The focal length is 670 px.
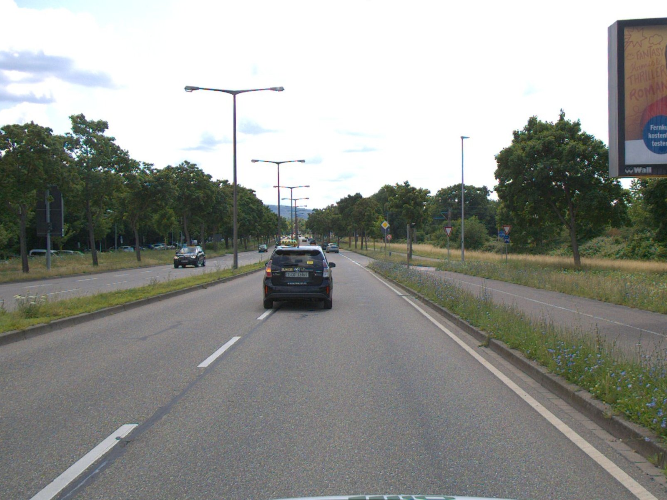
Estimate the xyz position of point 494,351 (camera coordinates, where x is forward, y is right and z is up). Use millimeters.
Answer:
(10213, 2466, -1474)

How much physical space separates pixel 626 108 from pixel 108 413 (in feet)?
34.6

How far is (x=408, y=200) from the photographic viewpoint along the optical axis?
70197mm

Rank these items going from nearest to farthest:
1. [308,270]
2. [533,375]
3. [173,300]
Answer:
[533,375], [308,270], [173,300]

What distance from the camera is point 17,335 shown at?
10.9 meters

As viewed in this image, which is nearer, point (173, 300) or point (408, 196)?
point (173, 300)

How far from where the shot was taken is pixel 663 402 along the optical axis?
5.27 meters

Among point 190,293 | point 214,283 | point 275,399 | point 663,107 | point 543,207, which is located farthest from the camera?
point 543,207

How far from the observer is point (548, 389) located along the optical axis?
7490 mm

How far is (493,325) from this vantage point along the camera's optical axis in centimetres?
1127

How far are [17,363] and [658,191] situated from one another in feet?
140

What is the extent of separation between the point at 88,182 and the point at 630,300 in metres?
43.6

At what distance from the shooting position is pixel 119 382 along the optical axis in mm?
7827

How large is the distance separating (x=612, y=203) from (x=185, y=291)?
3455cm

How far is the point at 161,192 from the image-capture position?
208ft

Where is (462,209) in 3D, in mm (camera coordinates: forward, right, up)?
(44776, 8651, 2595)

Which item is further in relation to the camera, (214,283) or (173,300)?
(214,283)

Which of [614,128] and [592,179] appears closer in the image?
[614,128]

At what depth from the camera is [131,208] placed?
2553 inches

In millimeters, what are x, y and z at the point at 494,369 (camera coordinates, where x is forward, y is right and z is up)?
(8616, 2080, -1472)

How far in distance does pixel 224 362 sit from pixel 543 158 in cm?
4193

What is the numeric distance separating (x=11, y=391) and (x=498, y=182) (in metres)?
45.2

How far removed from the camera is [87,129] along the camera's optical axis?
176 feet
